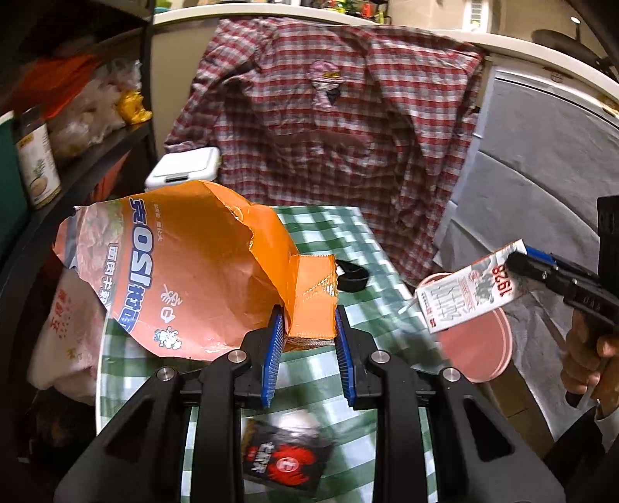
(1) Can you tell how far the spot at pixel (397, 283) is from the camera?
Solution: 373 millimetres
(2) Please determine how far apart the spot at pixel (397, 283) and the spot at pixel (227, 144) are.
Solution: 624 millimetres
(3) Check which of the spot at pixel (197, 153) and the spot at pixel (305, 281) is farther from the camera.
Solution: the spot at pixel (197, 153)
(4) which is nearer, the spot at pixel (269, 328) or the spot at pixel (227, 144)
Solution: the spot at pixel (269, 328)
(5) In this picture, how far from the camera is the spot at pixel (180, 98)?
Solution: 530 millimetres
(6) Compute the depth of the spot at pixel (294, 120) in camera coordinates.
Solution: 633 millimetres
